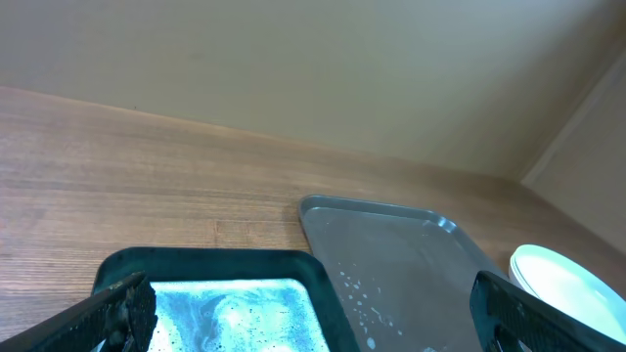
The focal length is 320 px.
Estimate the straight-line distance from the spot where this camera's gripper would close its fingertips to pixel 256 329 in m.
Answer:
0.203

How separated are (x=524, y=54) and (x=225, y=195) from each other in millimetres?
733

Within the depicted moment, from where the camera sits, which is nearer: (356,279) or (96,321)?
(96,321)

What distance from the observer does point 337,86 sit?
631 millimetres

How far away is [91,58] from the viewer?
480 mm

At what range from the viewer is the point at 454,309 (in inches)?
14.92

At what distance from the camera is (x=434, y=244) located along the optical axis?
0.490m

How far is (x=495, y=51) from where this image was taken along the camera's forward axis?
2.262ft

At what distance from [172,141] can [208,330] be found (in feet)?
1.090

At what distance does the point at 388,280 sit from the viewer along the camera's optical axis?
0.385 m

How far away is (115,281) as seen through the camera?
24.1cm

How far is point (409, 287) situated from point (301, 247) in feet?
0.458

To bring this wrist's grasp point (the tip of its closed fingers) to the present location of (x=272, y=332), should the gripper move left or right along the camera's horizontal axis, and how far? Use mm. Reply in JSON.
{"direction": "left", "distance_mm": 34}

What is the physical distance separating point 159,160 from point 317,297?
0.291 meters

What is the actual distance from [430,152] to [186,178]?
23.89 inches

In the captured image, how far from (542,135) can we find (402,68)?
539mm

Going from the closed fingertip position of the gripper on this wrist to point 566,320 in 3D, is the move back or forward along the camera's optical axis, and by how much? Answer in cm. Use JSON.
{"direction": "back", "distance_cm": 3.0}

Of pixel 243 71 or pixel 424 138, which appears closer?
pixel 243 71

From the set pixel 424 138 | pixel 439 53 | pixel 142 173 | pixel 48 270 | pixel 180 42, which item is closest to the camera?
pixel 48 270

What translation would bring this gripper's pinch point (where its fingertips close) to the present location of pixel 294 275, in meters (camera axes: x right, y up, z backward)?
(-0.018, -0.066, -0.226)

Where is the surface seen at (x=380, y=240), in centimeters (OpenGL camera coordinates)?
(9.4, -9.0, -45.3)

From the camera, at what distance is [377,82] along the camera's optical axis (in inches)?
25.58

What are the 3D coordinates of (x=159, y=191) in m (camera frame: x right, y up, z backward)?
(-0.188, -0.018, -0.387)

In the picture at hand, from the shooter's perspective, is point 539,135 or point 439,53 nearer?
point 439,53

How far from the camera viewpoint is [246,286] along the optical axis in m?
0.302

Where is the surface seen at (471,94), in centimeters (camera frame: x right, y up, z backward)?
(36.9, 19.3, -73.8)

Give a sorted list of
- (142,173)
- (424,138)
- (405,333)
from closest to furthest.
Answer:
(405,333) < (142,173) < (424,138)
